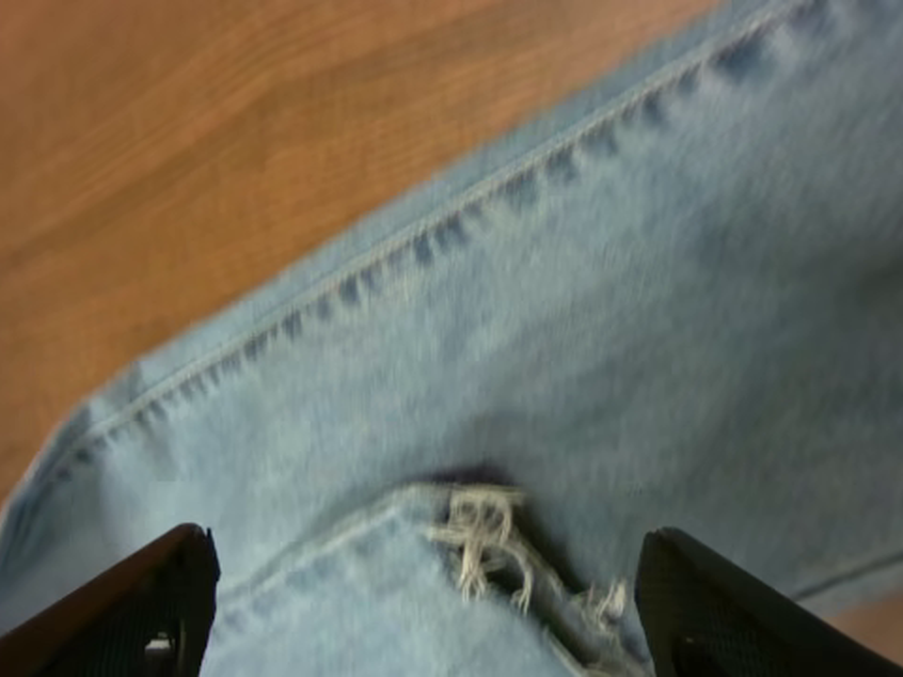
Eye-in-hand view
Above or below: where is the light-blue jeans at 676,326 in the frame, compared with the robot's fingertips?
The light-blue jeans at 676,326 appears above the robot's fingertips in the frame.
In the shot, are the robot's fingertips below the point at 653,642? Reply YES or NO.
NO.
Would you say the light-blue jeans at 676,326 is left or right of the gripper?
That's right.
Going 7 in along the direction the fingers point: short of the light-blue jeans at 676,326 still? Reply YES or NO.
NO
